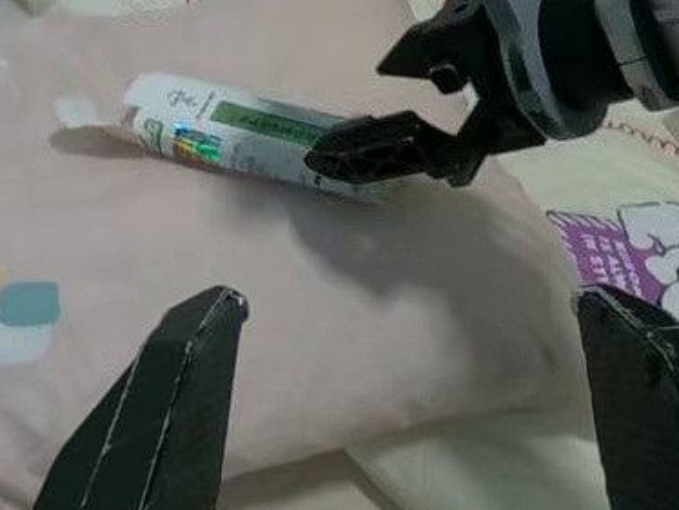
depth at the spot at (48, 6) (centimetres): 73
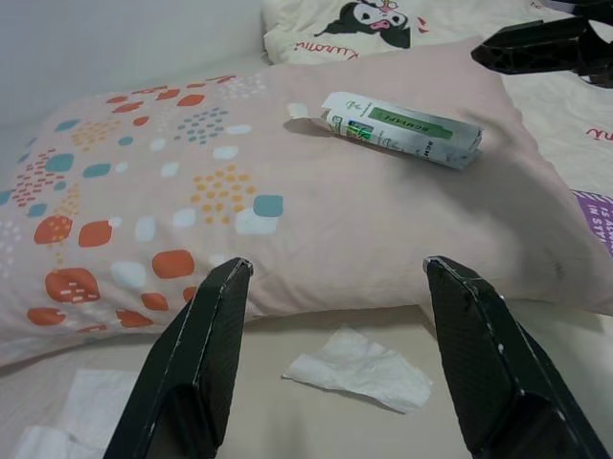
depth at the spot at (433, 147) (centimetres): 32
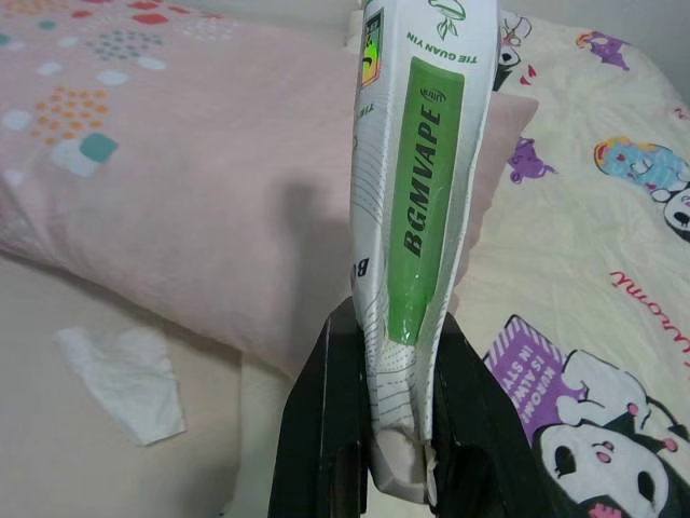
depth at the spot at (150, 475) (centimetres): 31
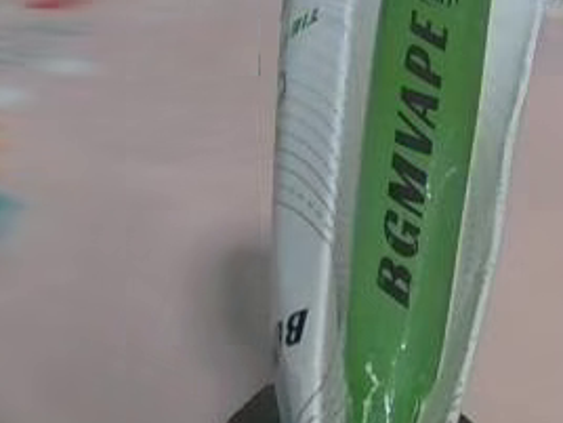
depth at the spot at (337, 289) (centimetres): 9
